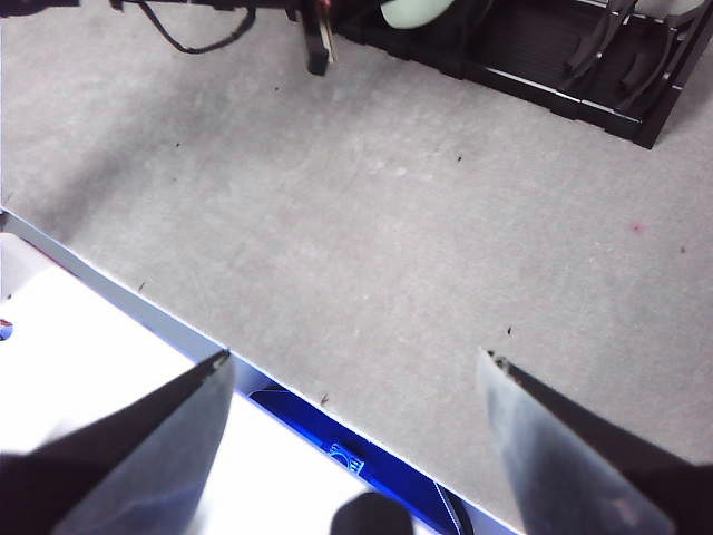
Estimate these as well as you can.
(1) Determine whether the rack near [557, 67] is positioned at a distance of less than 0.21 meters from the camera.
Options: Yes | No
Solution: No
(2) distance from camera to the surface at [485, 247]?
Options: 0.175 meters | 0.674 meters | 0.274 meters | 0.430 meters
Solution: 0.430 meters
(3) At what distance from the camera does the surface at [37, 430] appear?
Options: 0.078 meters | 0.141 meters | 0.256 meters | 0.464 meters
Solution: 0.464 meters
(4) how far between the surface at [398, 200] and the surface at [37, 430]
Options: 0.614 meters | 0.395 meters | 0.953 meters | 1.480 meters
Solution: 0.395 meters
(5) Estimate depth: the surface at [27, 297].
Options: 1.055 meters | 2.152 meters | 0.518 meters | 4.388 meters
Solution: 0.518 meters
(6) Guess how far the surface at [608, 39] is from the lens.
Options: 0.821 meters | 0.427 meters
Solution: 0.427 meters
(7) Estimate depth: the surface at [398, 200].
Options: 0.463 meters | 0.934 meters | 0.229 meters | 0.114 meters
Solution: 0.463 meters
